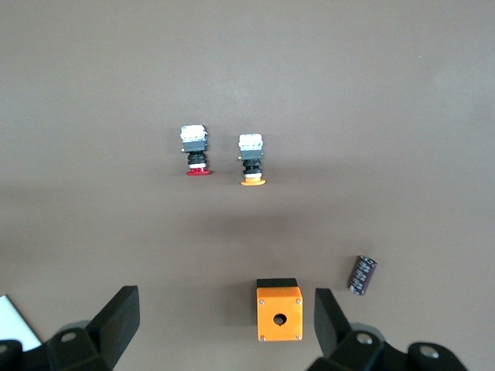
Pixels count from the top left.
1. Measure how far the orange box at x=278, y=312 sits above or below the gripper's centerline in the wrist view. Give it in m. Tell me briefly.
0.178 m down in the wrist view.
2. The small dark cylinder at x=361, y=276: how far in front of the fingers, along the direction the hand points? Give it in m. Tell me briefly.
About 0.334 m along the axis.
3. For the small dark cylinder at x=361, y=276, what's the left/right correction for the gripper? Give it in m. Tell me briefly.
Best guess: 0.207 m right.
4. how far is the orange box at x=278, y=312 off the gripper centerline, left or right? Give it in m. Tell me briefly.
0.061 m right to line up with the orange box at x=278, y=312.
